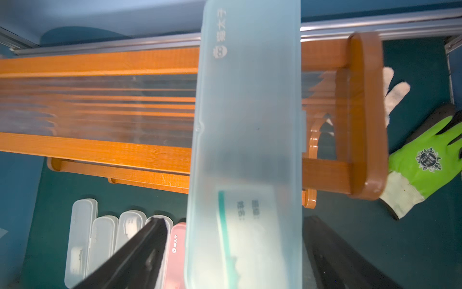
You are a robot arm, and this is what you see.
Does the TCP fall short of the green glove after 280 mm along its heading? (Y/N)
N
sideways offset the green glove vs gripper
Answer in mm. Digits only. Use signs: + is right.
366
